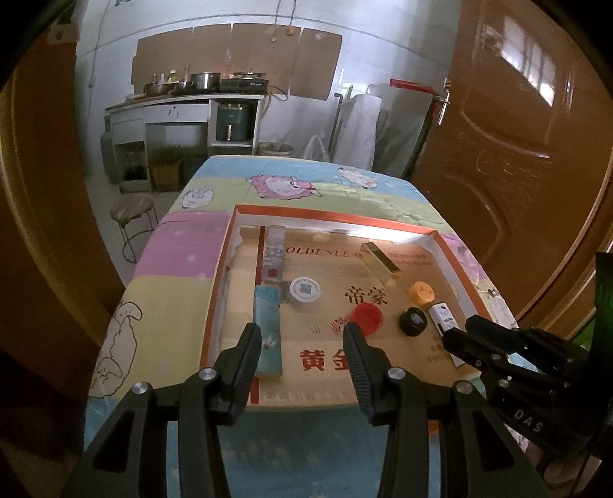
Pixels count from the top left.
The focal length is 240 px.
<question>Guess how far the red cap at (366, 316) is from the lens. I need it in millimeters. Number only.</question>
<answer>207</answer>
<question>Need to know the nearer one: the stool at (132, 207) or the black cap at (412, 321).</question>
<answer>black cap</answer>
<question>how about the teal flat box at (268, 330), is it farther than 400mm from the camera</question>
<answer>no</answer>
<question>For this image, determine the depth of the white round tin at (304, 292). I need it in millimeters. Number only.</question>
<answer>213</answer>
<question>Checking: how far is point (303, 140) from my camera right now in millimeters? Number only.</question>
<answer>1812</answer>
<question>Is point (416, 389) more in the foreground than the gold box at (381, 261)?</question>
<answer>yes</answer>
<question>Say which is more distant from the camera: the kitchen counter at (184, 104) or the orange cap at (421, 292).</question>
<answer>kitchen counter</answer>
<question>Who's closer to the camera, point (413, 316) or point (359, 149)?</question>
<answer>point (413, 316)</answer>
